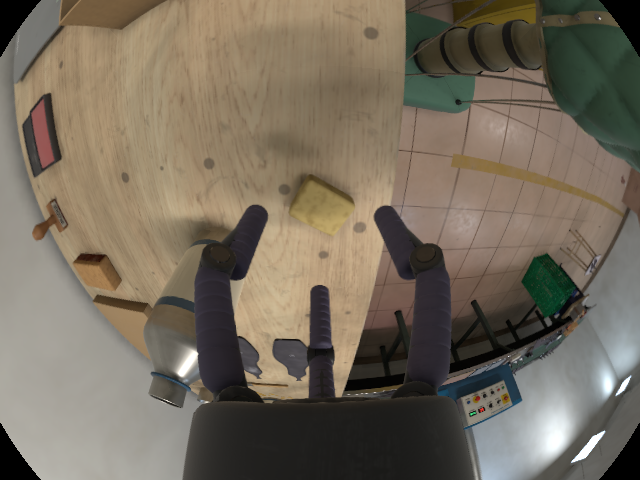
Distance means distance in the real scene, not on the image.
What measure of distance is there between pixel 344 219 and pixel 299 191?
0.157ft

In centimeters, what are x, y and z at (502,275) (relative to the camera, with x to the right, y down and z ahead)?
(179.1, 34.8, 164.3)

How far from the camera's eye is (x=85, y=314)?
30.7 cm

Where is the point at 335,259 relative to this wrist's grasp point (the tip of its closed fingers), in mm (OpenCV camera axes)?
(18, 15, 127)

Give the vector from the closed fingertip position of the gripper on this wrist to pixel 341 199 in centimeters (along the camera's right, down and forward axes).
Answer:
(1.8, -4.2, 6.0)

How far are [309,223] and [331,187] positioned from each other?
0.038 m

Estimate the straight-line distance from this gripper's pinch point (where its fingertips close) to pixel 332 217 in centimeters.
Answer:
7.5

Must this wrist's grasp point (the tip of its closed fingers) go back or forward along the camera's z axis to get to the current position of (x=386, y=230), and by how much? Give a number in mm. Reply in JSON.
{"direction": "back", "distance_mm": 25}

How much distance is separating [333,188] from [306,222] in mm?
39

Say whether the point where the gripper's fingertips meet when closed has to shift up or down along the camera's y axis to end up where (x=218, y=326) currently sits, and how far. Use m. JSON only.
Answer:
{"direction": "down", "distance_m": 0.018}

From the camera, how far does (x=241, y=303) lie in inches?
12.01

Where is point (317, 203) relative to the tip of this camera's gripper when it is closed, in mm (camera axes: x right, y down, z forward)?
(-3, -39, 60)

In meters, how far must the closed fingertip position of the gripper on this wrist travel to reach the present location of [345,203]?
0.076

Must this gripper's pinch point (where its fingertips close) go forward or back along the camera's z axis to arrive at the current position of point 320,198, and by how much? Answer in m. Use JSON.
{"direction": "forward", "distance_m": 0.058}

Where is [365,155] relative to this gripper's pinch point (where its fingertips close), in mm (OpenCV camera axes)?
(40, -83, 57)

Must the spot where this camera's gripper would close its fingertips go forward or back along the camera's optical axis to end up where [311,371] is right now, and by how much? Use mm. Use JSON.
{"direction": "back", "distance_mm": 21}

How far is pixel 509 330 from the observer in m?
2.349

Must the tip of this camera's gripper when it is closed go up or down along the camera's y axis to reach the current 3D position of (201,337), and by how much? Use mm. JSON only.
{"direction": "down", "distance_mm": 21}

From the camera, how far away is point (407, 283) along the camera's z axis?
1609 mm

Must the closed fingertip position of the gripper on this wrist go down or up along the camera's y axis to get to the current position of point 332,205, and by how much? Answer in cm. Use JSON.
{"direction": "up", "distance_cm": 3.7}
